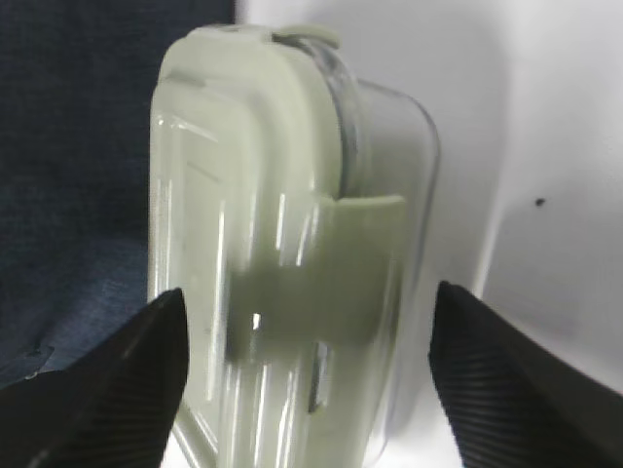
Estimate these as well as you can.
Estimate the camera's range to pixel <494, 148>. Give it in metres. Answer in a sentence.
Pixel <494, 148> sits 0.140 metres from the camera.
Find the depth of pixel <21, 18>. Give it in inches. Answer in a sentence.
Pixel <21, 18> has a depth from the camera of 8.1 inches.
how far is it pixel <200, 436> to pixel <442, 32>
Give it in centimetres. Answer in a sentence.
distance from pixel <200, 436> to pixel <442, 32> is roughly 15.3 centimetres
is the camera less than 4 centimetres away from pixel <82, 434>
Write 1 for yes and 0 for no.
0
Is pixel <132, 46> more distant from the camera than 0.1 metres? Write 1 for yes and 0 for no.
1
